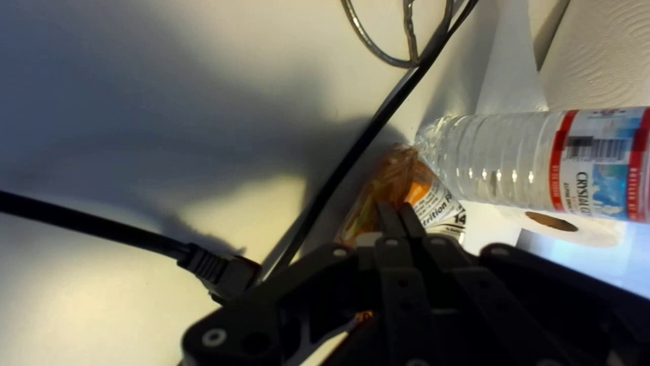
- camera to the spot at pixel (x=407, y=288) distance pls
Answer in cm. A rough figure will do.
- 10 cm
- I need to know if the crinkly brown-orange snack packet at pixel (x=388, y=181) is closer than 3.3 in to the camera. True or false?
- false
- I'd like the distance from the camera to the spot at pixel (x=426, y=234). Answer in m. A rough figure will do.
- 0.14 m
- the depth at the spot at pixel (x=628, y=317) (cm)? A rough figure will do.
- 9 cm
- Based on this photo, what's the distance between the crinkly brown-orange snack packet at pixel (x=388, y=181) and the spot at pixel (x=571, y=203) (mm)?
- 107 mm
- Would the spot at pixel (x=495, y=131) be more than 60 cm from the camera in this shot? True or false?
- false
